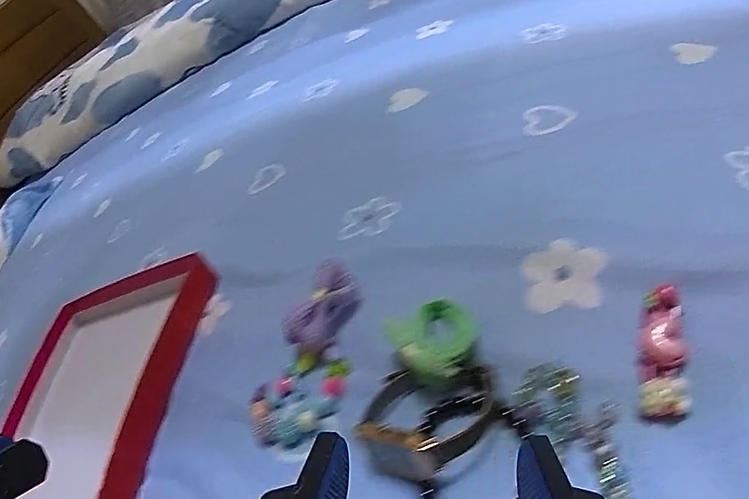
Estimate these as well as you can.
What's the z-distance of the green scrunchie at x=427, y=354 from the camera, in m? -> 0.223 metres
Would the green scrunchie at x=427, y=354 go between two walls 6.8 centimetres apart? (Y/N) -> Y
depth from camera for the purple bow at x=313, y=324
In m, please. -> 0.261 metres
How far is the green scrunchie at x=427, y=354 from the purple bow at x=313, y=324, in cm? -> 7.1 centimetres
